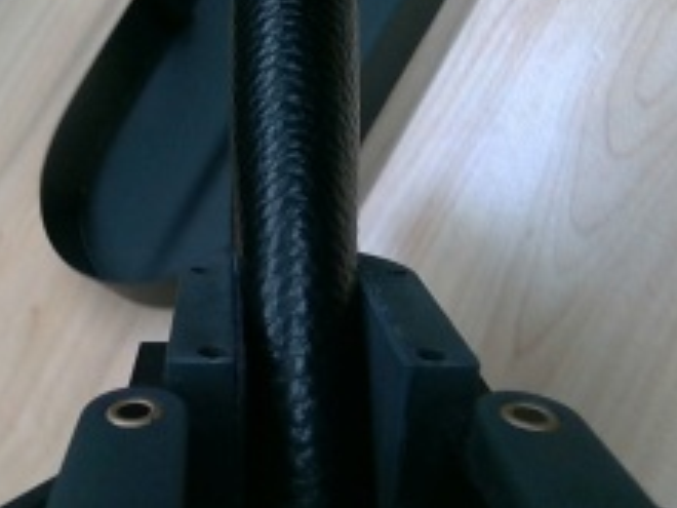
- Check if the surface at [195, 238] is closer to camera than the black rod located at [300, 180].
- nope
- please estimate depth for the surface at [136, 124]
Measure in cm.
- 34.7cm
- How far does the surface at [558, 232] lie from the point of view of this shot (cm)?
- 24.1cm
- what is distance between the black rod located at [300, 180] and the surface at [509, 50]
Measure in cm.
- 20.6cm
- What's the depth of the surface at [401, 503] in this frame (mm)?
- 81mm
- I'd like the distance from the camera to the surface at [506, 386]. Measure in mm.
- 225mm
